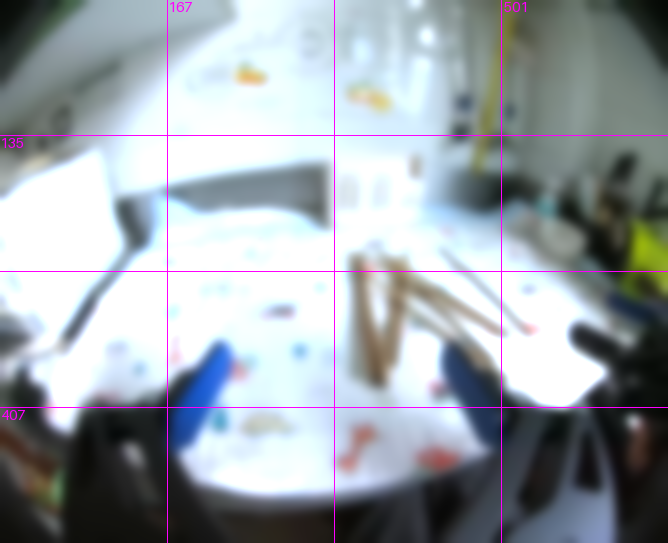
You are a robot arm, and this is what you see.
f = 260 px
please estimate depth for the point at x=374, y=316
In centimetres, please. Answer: 29.8 cm
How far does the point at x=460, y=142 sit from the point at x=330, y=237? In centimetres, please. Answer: 40.9 cm
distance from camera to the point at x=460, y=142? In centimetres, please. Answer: 52.6 cm
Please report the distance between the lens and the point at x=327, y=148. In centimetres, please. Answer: 50.1 cm
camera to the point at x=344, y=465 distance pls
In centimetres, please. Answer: 16.0 cm
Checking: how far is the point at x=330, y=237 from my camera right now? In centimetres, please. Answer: 47.1 cm
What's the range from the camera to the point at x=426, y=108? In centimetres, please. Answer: 47.8 cm
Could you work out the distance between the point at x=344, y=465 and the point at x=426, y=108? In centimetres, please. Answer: 64.1 cm
